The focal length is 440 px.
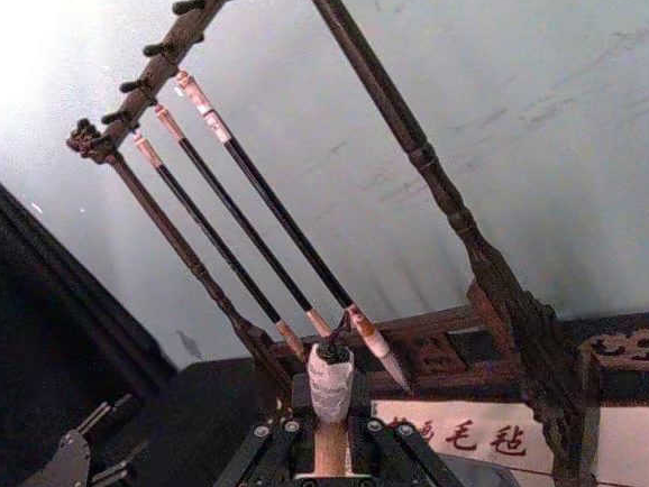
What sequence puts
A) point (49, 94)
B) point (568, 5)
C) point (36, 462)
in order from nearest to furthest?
point (568, 5), point (49, 94), point (36, 462)

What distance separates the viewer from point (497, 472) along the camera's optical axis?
215 millimetres

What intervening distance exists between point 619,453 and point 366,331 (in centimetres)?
15.8

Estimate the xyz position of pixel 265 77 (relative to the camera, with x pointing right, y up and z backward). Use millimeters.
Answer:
(-52, 147, -390)

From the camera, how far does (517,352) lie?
0.790ft

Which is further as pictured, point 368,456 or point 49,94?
point 49,94

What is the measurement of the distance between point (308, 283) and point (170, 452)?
1.109ft

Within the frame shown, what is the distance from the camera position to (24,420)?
820 millimetres

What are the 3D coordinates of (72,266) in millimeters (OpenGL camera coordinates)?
(-531, -48, -910)

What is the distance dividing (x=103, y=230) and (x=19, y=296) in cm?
27.5

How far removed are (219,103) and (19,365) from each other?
738mm

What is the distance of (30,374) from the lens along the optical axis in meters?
0.844

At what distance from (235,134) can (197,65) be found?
73 mm

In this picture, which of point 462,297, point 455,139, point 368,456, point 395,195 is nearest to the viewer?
point 368,456

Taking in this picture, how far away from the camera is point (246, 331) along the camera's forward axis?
1.350 ft

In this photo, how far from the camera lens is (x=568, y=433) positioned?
25.1 cm

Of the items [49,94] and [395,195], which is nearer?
[395,195]

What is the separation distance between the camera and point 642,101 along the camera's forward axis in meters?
0.260

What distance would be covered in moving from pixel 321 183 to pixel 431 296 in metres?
0.156

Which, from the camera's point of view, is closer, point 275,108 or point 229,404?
point 275,108

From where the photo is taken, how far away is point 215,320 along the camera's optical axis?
0.752m

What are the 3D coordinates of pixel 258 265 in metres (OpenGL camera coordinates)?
(-0.085, -0.028, -0.568)

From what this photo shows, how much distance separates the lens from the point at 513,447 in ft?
0.967
